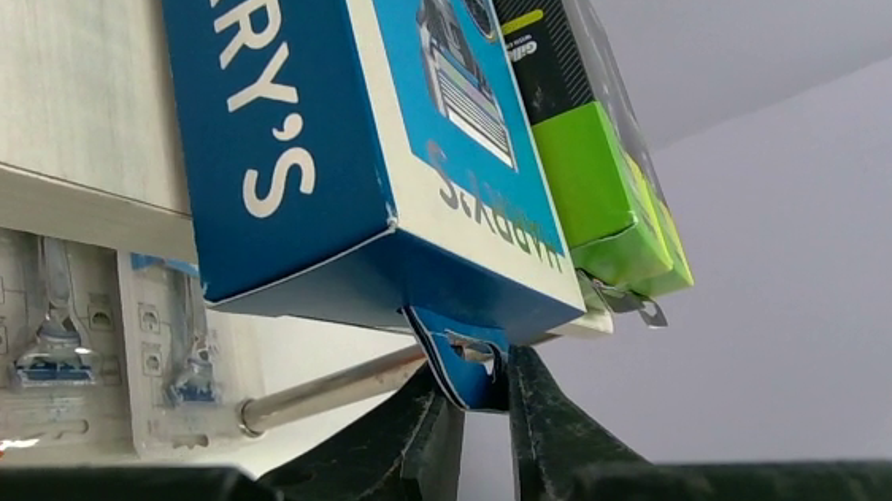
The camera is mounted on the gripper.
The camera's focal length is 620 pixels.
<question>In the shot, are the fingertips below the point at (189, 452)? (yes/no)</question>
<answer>no</answer>
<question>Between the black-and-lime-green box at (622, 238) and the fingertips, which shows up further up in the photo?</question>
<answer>the black-and-lime-green box at (622, 238)</answer>
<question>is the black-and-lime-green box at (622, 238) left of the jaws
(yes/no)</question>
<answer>no</answer>
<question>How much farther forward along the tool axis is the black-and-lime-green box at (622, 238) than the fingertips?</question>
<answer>54 millimeters</answer>
